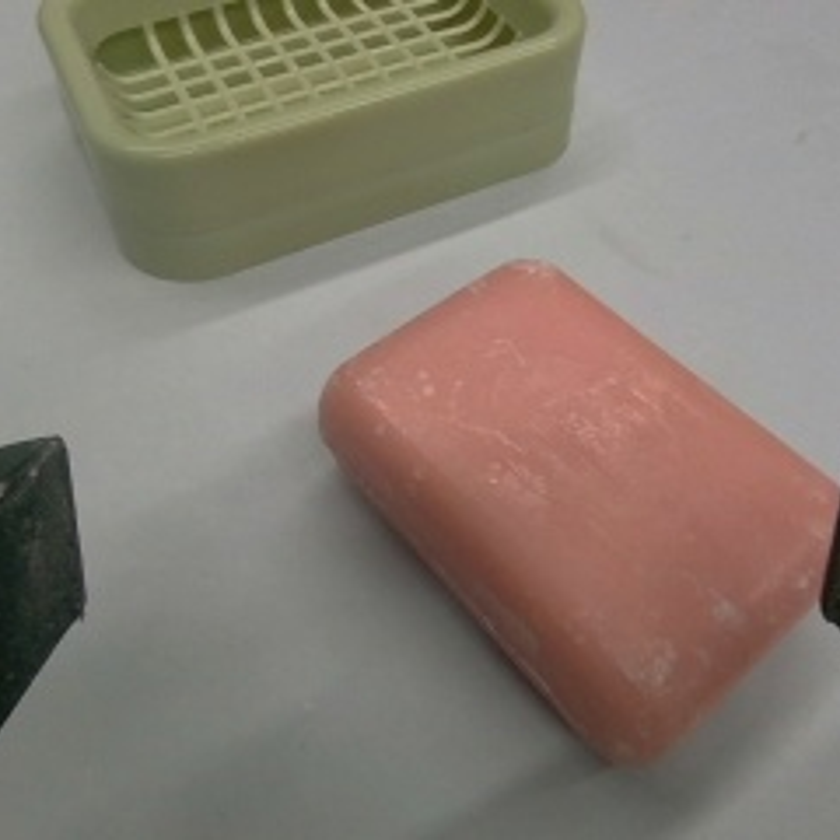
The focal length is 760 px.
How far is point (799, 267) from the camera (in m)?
0.178
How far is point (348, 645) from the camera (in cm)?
12.9
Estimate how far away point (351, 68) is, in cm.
19.9
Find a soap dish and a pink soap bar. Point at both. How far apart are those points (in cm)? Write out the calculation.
Soap dish: pixel (285, 120), depth ≈ 15.8 cm
Pink soap bar: pixel (614, 516), depth ≈ 11.4 cm
Gap in the image plane ≈ 9.4 cm
Depth gap = 15.8 - 11.4 = 4.4 cm
Total distance = sqrt(gap in the image plane^2 + depth gap^2) = sqrt(9.4^2 + 4.4^2) = 10.4 cm
